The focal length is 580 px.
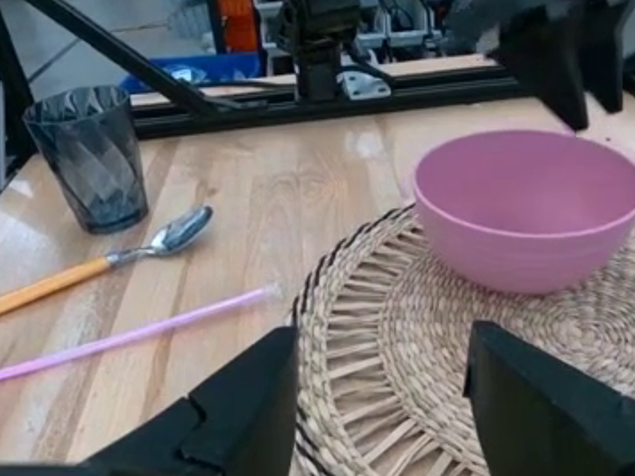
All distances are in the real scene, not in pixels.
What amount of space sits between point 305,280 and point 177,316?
98 millimetres

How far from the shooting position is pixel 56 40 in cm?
386.7

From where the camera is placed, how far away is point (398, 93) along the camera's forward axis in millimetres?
705

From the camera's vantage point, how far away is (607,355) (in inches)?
13.42

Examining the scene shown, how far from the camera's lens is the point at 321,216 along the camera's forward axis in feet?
1.71

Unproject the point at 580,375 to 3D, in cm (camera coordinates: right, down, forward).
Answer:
(3.7, 1.9, 8.1)

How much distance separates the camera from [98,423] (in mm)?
346

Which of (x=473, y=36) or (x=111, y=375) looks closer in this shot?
(x=473, y=36)

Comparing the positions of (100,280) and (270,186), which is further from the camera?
(270,186)

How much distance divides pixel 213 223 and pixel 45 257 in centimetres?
14.9

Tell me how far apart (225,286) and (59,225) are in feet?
0.69

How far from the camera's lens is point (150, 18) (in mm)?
3747

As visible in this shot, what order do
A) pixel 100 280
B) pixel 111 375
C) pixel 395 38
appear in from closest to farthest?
1. pixel 111 375
2. pixel 100 280
3. pixel 395 38

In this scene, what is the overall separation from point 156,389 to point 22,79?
480 mm

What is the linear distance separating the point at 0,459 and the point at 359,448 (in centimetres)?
20.7

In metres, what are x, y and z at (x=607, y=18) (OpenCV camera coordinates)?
(0.194, -0.147, 0.385)

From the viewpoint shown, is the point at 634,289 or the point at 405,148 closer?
the point at 634,289

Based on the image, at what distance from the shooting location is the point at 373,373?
0.35 meters

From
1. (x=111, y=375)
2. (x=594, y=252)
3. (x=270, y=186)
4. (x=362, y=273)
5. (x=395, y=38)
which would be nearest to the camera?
(x=594, y=252)

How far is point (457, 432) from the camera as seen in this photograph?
0.31 meters

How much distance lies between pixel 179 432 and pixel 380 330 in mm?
323

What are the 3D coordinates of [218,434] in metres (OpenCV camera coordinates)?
(-0.011, 0.022, 0.064)

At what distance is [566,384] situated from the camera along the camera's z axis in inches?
3.06
